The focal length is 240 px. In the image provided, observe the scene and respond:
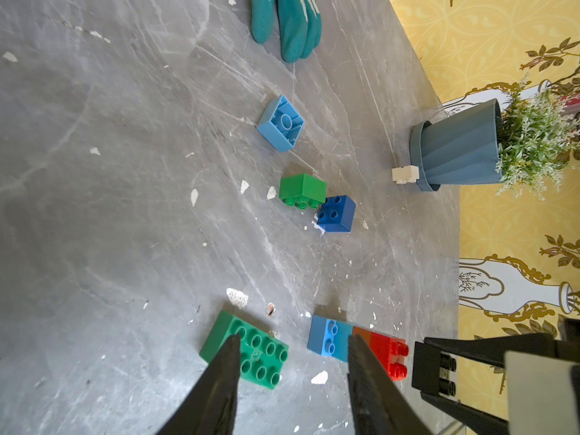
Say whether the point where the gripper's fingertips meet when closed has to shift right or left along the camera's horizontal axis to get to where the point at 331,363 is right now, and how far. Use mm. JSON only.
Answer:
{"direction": "right", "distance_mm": 45}

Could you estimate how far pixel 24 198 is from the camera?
11.8 centimetres

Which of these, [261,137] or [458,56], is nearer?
[261,137]

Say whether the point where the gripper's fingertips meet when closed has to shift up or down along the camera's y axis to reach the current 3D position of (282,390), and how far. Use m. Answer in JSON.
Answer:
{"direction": "down", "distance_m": 0.099}

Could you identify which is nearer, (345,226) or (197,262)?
(197,262)

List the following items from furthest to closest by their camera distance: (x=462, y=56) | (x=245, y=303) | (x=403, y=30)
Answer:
1. (x=462, y=56)
2. (x=403, y=30)
3. (x=245, y=303)

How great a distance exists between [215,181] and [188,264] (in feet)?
0.200

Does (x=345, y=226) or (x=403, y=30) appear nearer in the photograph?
(x=345, y=226)

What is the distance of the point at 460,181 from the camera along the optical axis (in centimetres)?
44.2

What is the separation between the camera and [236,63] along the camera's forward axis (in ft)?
0.669

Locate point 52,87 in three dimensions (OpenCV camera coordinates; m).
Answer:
(-0.125, -0.064, 0.126)

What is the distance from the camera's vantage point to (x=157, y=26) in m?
0.162

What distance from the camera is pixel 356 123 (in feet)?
1.098

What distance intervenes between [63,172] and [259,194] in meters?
0.126

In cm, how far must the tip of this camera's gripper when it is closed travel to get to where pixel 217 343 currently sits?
9.3

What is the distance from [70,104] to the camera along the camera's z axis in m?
0.130

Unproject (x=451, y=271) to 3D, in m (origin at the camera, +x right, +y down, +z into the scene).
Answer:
(0.407, 0.127, 0.613)

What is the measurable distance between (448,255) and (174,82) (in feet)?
2.157

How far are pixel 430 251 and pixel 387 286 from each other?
207 mm

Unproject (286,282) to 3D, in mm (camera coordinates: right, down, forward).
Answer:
(-3, 57, 232)

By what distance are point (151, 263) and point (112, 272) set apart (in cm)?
2.0

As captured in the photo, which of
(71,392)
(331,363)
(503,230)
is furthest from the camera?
(503,230)

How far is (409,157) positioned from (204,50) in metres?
0.404

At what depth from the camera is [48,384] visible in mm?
122

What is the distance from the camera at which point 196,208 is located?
0.577 feet

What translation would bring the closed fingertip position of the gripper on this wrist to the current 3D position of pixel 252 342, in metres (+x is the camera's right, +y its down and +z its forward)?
(-0.028, 0.039, 0.086)

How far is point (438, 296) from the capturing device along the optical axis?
52.9 centimetres
